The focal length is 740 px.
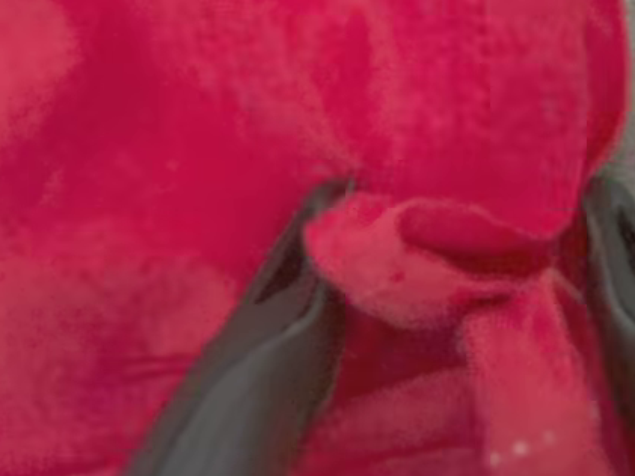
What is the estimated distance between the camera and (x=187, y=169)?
105 mm

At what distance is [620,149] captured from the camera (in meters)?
0.09

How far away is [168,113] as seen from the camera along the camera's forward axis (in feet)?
0.34

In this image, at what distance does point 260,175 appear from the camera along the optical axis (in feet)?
0.34
